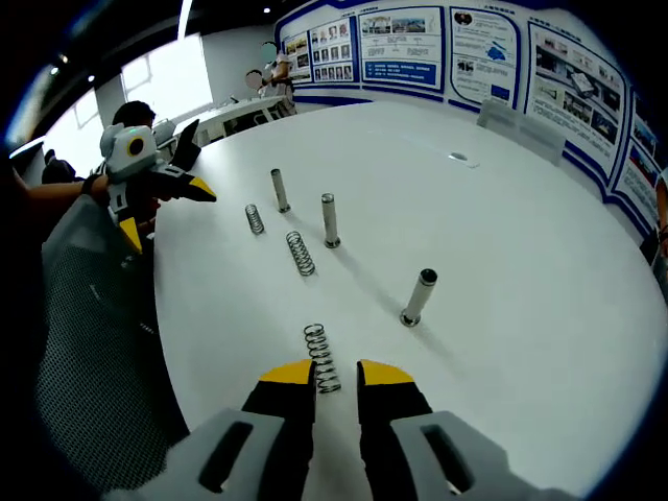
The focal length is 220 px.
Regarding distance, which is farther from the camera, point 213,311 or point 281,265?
point 281,265

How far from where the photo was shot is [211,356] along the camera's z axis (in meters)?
0.151

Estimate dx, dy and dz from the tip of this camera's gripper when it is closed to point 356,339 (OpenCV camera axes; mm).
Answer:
(10, 1, 34)

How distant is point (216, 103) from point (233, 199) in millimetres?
4295

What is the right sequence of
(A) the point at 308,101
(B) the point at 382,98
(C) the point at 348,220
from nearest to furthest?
(C) the point at 348,220 < (B) the point at 382,98 < (A) the point at 308,101

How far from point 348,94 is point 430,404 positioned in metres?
3.395

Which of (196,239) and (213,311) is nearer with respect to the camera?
(213,311)

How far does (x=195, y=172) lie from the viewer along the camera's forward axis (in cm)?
43.7

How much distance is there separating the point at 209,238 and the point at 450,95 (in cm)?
236.2

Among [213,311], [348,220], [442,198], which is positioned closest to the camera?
[213,311]

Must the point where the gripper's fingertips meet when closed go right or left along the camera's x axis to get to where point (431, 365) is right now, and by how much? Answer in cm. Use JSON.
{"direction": "right", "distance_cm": 6.6}

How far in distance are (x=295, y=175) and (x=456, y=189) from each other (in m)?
0.264

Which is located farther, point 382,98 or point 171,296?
point 382,98

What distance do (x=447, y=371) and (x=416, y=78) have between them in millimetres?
2585

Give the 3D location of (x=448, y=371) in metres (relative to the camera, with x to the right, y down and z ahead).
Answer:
(0.083, 0.085, 0.135)

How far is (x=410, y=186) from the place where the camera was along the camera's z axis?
0.306m

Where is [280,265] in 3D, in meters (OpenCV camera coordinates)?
(-0.058, 0.008, 0.215)

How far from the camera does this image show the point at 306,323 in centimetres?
17.2

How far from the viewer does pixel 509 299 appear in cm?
16.8

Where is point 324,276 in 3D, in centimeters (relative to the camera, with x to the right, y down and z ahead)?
(-1.3, 1.7, 20.4)

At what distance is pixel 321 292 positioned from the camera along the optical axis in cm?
19.1

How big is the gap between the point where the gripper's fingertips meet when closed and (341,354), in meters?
0.029

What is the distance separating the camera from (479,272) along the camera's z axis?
193 millimetres

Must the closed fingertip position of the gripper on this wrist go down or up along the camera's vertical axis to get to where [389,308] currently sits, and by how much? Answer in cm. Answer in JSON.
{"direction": "up", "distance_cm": 1.9}

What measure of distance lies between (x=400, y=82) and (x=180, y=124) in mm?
3004

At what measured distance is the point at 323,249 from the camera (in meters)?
0.226

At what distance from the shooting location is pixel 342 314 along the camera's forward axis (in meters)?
0.175
